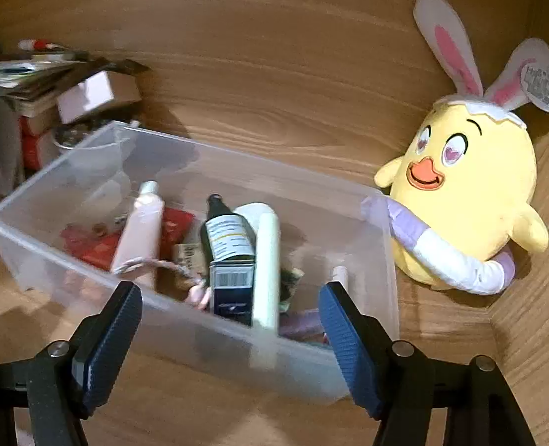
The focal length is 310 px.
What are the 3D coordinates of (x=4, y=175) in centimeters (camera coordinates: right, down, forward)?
(-29.4, -5.1, 23.8)

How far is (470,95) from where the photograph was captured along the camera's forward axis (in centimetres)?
22.8

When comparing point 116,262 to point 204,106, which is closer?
point 116,262

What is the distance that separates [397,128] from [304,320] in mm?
242

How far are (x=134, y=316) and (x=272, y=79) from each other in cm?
28.6

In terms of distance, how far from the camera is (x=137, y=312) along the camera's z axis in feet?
0.328

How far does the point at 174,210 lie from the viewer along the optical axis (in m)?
0.283

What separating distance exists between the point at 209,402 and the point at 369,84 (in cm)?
32.4

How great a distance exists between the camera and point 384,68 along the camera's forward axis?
283mm

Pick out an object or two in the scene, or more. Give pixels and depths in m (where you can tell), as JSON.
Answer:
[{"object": "pale pink tube", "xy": [141, 233], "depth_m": 0.220}, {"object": "white stick-like tube", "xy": [266, 273], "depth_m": 0.192}, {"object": "clear plastic bin", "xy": [45, 248]}, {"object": "dark green dropper bottle", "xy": [226, 235], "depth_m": 0.219}]

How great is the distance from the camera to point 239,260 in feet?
0.672

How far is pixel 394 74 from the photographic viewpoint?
0.285m

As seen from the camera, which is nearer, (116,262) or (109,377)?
(109,377)

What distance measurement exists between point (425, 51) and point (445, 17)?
0.051 m

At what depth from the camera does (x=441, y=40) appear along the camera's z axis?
0.230 meters

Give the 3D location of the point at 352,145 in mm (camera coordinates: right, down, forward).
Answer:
(93, -89, 343)

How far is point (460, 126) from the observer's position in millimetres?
211

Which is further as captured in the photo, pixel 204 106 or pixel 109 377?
pixel 204 106
